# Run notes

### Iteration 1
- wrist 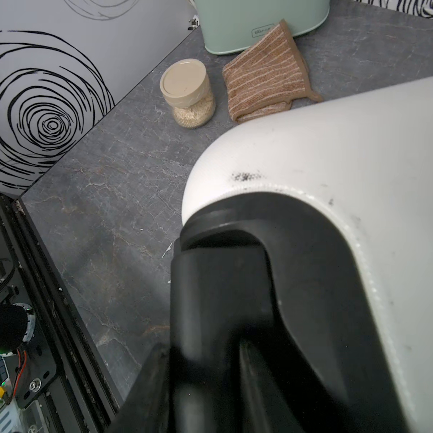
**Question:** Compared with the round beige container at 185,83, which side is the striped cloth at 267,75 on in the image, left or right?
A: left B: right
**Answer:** B: right


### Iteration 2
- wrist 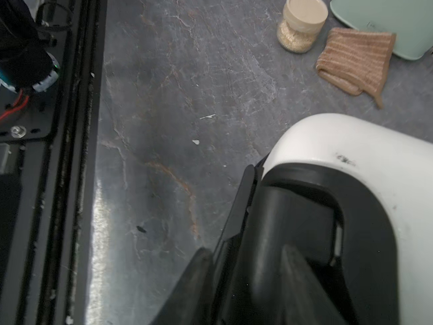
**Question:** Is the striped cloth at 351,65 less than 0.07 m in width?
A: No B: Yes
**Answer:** A: No

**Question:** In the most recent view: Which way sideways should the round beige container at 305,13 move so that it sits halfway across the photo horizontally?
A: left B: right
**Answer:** A: left

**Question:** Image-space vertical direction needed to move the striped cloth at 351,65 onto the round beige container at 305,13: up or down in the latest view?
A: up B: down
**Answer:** A: up

